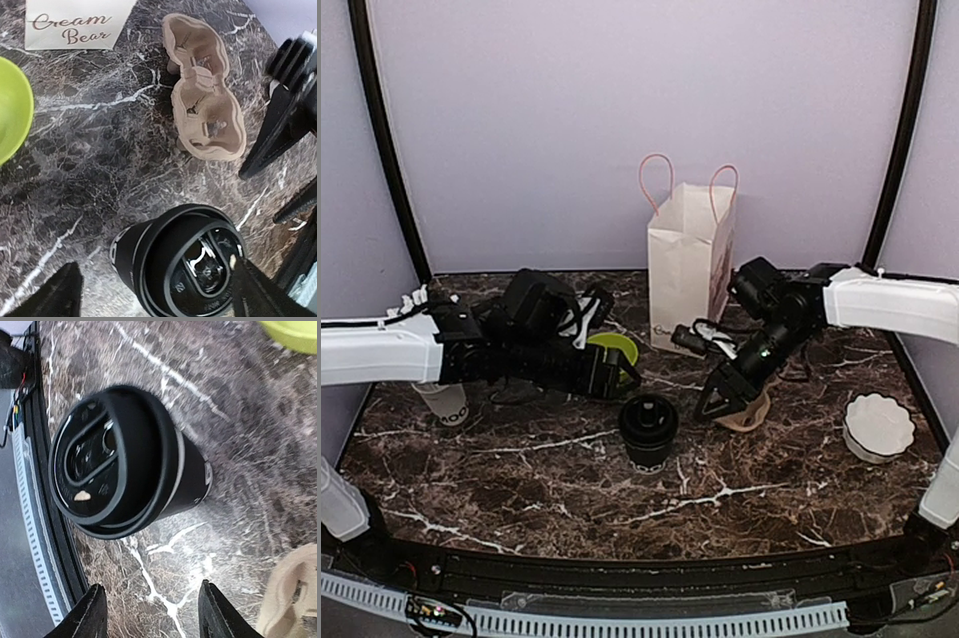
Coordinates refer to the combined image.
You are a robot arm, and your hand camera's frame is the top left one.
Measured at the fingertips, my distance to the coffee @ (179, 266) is 0.05 meters.
